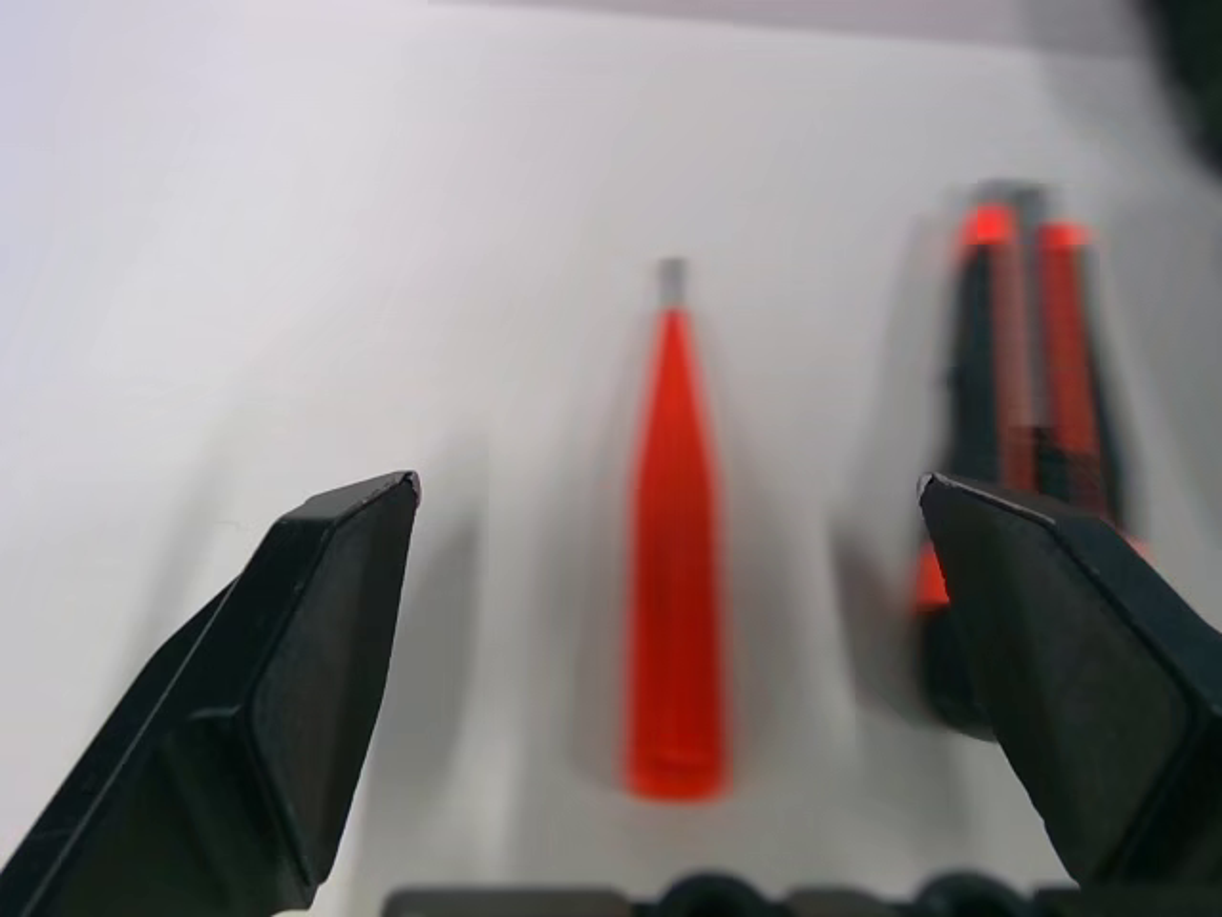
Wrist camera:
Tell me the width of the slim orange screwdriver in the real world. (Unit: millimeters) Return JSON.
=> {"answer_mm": 15}
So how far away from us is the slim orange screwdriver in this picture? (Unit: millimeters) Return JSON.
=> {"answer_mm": 135}
